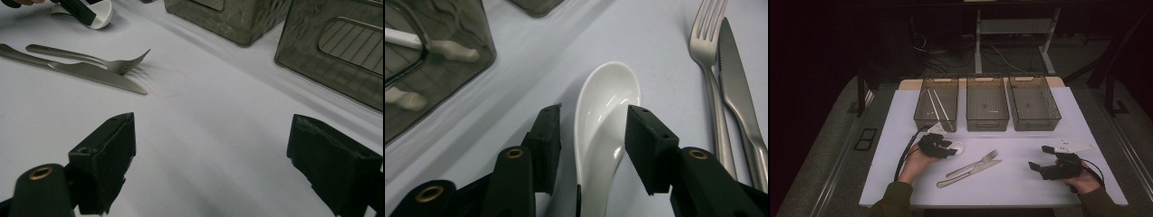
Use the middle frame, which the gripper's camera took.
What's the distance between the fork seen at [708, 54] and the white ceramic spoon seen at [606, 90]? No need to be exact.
Measured point to point, the fork seen at [708, 54] and the white ceramic spoon seen at [606, 90] are 4 in apart.
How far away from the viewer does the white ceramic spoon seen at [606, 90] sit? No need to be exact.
The distance from the camera to the white ceramic spoon seen at [606, 90] is 4 in.
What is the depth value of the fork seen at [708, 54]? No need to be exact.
The fork seen at [708, 54] is at a depth of 6 in.
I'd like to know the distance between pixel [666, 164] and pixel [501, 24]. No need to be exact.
Pixel [666, 164] and pixel [501, 24] are 5 in apart.
